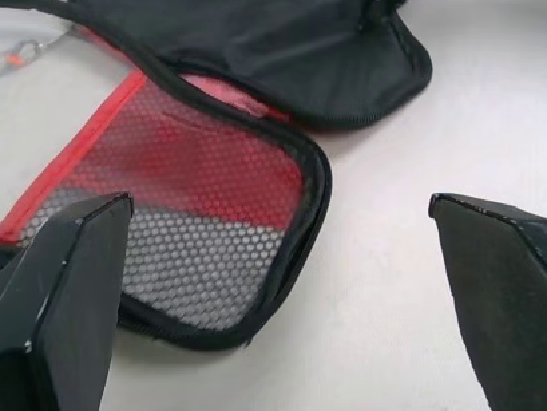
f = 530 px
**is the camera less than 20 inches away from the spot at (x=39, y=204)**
yes

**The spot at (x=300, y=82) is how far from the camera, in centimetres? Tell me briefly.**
The z-distance from the camera to the spot at (x=300, y=82) is 27.0 centimetres.

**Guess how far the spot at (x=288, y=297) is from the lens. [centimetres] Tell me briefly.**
Measured from the camera, the spot at (x=288, y=297) is 21.1 centimetres away.

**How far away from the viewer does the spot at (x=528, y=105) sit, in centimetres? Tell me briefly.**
The range from the camera to the spot at (x=528, y=105) is 28.1 centimetres.

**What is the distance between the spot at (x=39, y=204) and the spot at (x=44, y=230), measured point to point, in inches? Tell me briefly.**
The spot at (x=44, y=230) lies at a distance from the spot at (x=39, y=204) of about 6.4 inches.

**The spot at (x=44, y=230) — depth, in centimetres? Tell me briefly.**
From the lens, the spot at (x=44, y=230) is about 7.5 centimetres away.

